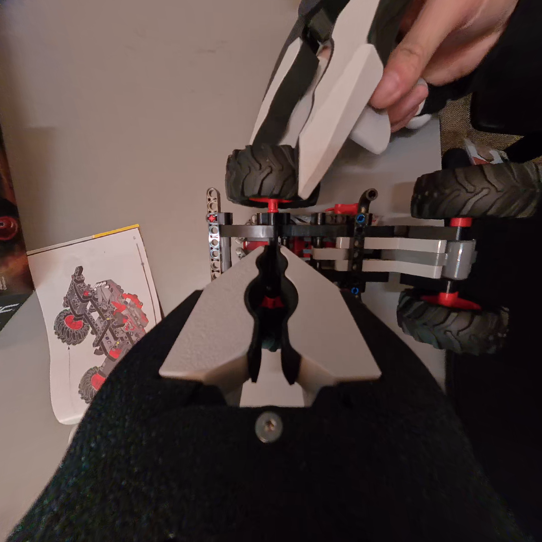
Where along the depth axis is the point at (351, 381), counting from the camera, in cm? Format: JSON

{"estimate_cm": 6.3}

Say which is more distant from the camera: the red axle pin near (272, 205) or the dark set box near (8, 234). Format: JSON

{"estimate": "dark set box"}

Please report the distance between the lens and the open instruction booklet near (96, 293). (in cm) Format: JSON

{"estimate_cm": 24.1}

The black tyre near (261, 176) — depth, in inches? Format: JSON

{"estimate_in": 4.6}

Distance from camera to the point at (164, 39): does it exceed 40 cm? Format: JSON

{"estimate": false}

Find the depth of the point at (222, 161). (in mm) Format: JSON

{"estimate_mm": 230}

